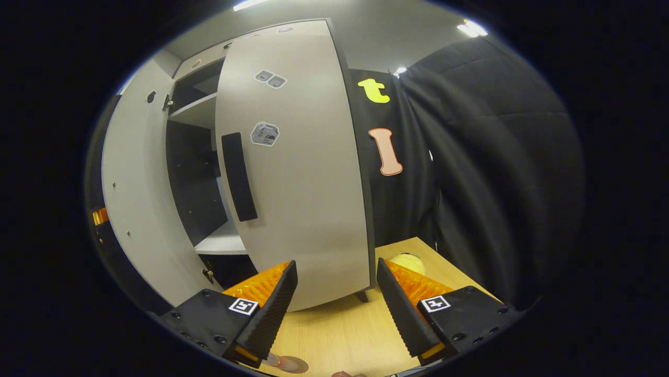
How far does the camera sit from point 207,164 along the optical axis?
46.4cm

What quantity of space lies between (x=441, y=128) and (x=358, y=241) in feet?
2.95

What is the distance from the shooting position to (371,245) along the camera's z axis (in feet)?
1.20

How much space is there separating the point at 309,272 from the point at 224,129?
13.63 inches

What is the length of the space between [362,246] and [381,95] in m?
1.07

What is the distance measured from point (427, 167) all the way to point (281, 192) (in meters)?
0.96

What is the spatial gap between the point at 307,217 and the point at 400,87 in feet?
4.14

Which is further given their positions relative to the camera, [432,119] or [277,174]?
[432,119]

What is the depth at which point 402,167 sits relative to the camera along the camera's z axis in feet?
3.01

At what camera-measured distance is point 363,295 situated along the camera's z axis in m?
0.47

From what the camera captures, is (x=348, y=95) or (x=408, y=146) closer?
(x=348, y=95)

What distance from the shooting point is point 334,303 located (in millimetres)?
468

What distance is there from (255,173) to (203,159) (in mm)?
406

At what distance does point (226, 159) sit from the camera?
0.19 m

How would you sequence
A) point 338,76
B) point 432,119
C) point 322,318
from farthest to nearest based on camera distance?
point 432,119
point 322,318
point 338,76

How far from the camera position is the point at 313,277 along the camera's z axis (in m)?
0.32

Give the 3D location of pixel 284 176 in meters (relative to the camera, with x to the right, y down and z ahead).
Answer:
(-0.083, -0.029, 0.262)

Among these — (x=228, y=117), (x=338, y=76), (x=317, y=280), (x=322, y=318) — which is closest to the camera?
(x=228, y=117)

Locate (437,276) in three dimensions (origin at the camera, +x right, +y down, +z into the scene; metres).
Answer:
(0.418, 0.392, 0.505)

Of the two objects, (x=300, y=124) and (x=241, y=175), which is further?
(x=300, y=124)

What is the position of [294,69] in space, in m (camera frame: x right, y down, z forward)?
(-0.076, -0.261, 0.225)

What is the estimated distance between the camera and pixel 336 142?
0.947 ft

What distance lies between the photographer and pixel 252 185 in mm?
243
